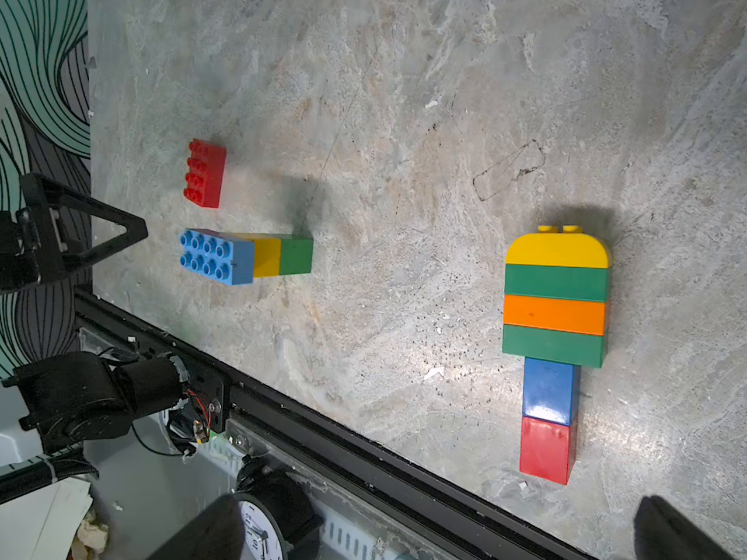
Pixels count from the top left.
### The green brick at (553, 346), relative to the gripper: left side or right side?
It's right for the green brick at (553, 346).

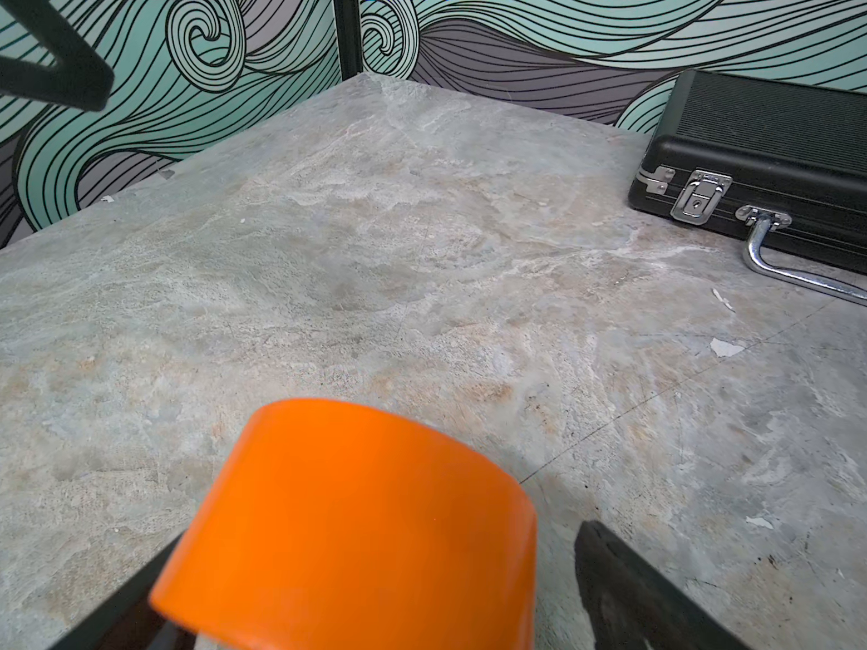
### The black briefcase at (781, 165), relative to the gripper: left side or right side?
It's right for the black briefcase at (781, 165).

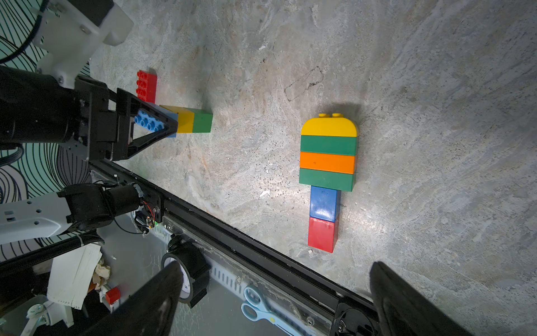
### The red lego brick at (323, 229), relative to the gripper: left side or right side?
It's right for the red lego brick at (323, 229).

